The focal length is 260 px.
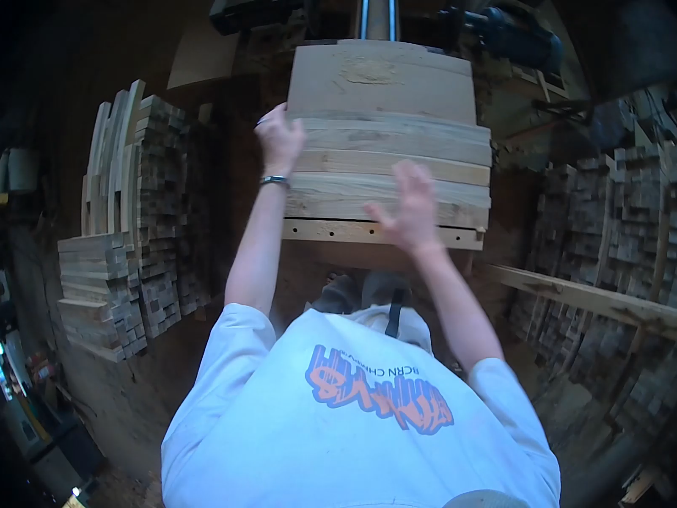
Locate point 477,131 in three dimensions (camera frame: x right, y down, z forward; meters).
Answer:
(0.293, -0.266, 0.455)

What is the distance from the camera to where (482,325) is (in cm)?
36.5

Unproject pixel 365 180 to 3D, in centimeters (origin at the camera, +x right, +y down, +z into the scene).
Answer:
(5.2, -14.7, 50.4)

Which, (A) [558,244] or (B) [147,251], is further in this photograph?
(A) [558,244]

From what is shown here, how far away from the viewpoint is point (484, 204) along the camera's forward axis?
478mm

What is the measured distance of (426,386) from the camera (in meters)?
0.286

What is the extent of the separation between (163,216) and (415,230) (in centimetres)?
95.1

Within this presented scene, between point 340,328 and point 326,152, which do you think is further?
point 326,152

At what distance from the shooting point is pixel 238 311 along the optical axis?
0.329 m

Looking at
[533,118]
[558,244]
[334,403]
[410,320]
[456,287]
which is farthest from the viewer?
[533,118]

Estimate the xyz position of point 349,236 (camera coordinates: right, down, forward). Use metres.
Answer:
(0.021, -0.034, 0.515)

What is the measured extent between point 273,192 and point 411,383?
330 millimetres

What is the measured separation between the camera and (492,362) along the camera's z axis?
1.032ft

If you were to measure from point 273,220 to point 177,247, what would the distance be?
85.9 cm

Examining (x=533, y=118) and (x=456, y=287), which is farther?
(x=533, y=118)

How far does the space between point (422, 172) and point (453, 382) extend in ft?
1.169

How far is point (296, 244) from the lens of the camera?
51.30 inches

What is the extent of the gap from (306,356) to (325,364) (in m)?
0.025

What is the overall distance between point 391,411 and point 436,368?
140 mm

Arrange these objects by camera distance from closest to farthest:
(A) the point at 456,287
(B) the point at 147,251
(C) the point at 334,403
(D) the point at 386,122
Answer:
(C) the point at 334,403
(A) the point at 456,287
(D) the point at 386,122
(B) the point at 147,251

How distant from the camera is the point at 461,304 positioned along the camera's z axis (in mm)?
385

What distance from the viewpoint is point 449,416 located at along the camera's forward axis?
236 millimetres

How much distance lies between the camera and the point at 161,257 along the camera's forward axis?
34.43 inches
